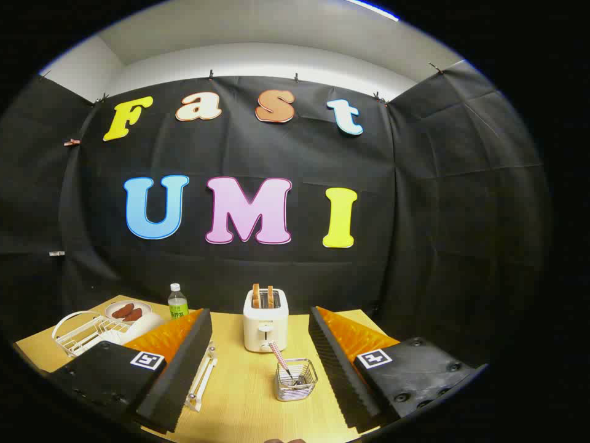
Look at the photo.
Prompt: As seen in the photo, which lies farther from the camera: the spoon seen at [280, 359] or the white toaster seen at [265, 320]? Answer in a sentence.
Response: Of the two, the spoon seen at [280, 359] and the white toaster seen at [265, 320], the farther is the white toaster.

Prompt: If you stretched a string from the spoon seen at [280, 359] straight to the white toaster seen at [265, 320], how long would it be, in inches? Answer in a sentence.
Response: In the real scene, the spoon seen at [280, 359] and the white toaster seen at [265, 320] are separated by 5.8 in, point to point.

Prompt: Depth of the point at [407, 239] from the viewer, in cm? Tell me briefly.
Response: The point at [407, 239] sits 89.8 cm from the camera.

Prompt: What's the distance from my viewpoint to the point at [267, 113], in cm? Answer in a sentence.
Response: The distance between the lens and the point at [267, 113] is 84.8 cm.

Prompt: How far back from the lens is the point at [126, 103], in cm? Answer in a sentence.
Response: The z-distance from the camera to the point at [126, 103] is 65.9 cm.

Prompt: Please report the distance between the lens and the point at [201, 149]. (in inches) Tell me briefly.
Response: The point at [201, 149] is at a depth of 30.2 in.

